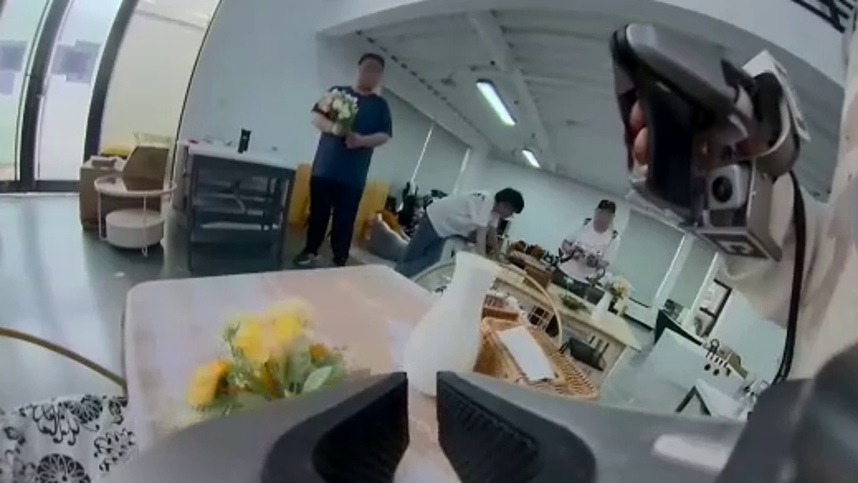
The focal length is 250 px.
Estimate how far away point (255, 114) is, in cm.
229.9
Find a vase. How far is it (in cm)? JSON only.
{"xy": [443, 341], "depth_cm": 30.0}
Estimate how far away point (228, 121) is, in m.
2.125
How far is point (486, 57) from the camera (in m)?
2.365
